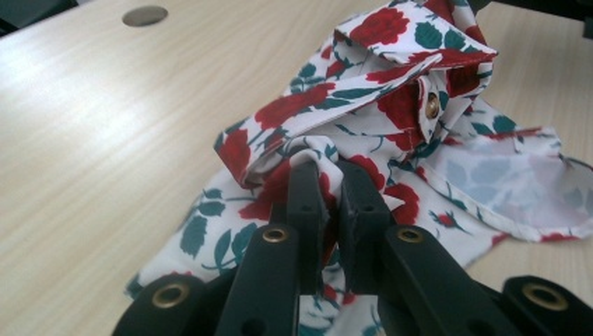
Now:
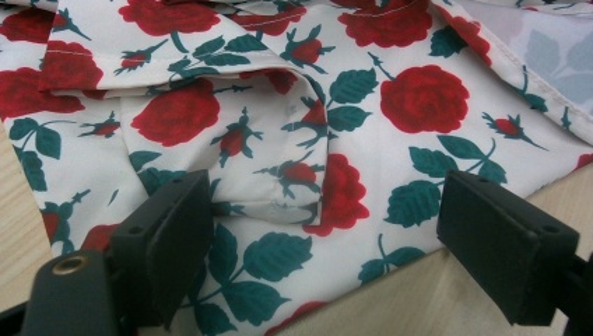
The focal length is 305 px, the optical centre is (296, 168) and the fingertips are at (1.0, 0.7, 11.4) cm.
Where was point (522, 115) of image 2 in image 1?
[454, 212]
